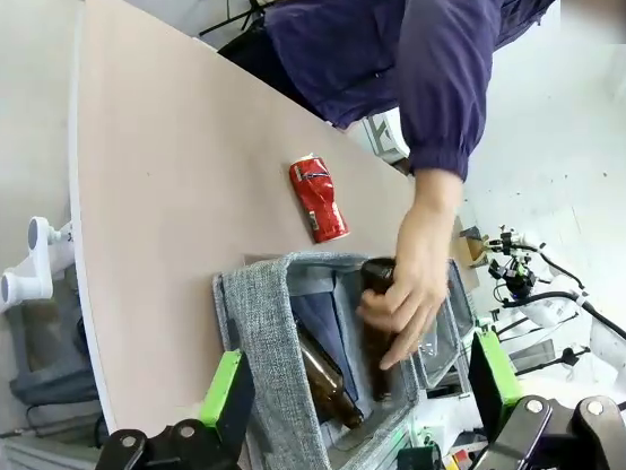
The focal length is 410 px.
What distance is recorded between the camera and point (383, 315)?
0.42 metres

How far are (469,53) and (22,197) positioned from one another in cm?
118.8

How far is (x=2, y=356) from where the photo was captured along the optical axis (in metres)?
0.80

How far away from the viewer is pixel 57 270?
16.30 inches

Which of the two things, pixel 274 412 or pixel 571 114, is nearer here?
pixel 274 412

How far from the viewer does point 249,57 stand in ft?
2.66

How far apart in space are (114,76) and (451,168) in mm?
361

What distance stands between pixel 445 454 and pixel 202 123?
1.16 m

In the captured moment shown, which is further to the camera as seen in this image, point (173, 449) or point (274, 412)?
point (274, 412)

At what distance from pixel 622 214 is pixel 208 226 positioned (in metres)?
4.05

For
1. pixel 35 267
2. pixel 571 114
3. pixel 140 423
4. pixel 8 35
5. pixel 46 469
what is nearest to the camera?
pixel 140 423

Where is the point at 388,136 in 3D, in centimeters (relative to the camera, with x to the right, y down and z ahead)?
(30.1, -39.7, 158.4)

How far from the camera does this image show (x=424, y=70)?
0.42 metres

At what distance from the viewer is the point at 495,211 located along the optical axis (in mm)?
3783

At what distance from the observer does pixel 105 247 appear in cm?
29.3

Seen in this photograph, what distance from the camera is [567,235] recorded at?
337.5cm

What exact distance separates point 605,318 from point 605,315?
16 mm

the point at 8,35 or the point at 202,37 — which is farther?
the point at 202,37

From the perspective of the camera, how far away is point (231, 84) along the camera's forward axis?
535 mm

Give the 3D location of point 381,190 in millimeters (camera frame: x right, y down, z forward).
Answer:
(172, -113, 1015)

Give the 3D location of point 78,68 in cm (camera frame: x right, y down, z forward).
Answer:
(-21.4, -15.4, 31.0)

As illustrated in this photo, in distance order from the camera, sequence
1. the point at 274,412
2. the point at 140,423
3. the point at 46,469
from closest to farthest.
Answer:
the point at 140,423 → the point at 274,412 → the point at 46,469

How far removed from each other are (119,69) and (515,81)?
3854mm
